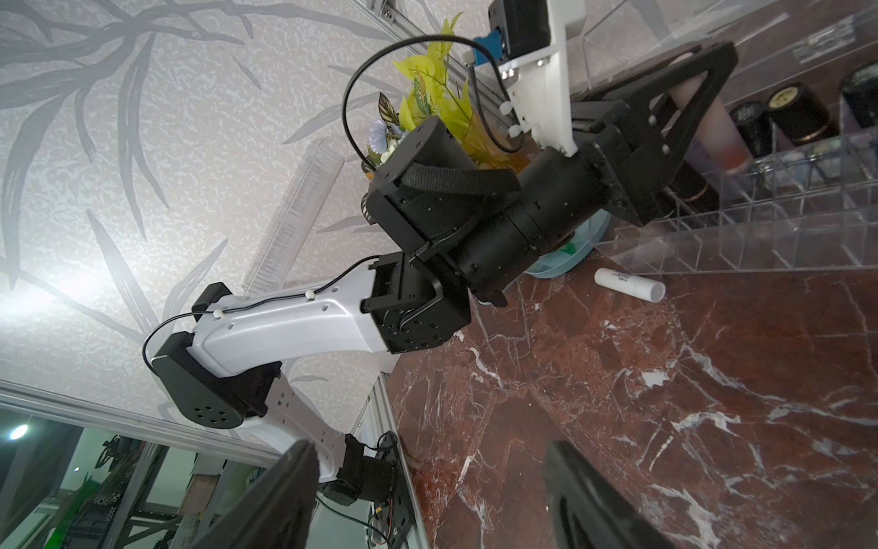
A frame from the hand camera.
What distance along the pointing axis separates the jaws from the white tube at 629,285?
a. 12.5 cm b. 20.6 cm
b.
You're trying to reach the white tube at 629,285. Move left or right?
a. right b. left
a.
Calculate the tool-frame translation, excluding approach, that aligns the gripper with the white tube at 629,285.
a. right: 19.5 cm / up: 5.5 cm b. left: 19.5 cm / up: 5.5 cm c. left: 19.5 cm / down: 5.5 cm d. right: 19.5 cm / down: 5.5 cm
d.
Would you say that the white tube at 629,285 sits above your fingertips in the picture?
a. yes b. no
a.
